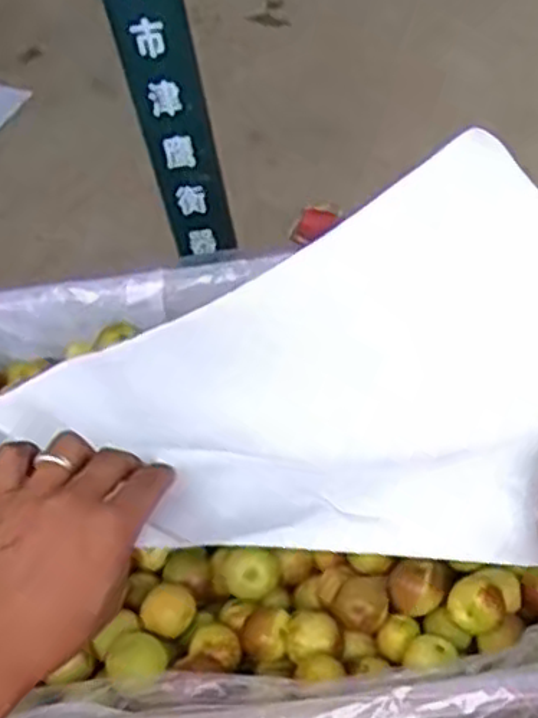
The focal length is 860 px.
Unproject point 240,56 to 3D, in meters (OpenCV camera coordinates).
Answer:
(-0.053, -0.575, 1.666)

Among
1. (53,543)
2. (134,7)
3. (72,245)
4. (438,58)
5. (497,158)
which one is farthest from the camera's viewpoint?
(438,58)

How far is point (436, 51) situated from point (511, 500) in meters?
1.389

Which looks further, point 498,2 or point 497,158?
point 498,2

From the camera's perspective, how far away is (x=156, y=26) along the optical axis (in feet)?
2.571

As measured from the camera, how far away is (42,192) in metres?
1.555

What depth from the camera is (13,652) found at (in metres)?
0.407

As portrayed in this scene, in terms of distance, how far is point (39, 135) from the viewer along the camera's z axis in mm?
1634

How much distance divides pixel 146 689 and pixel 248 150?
1.135 meters

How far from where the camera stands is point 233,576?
23.28 inches

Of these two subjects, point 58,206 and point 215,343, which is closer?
point 215,343

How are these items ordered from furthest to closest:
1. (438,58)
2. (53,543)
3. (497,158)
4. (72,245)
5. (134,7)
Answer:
1. (438,58)
2. (72,245)
3. (134,7)
4. (497,158)
5. (53,543)

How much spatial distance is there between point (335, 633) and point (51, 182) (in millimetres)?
1211

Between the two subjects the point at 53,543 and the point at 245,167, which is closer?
the point at 53,543

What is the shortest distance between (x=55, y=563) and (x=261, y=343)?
17.0 centimetres

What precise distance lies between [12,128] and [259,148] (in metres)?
0.492

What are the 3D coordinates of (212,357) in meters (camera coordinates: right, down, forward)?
(-0.034, -0.001, 0.522)

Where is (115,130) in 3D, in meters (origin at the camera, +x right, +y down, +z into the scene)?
(-0.287, -0.428, 1.638)

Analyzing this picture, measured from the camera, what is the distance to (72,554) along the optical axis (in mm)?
432

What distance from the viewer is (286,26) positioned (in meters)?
1.723

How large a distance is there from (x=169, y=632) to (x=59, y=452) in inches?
6.67

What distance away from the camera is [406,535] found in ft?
1.589

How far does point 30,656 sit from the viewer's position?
1.348 ft
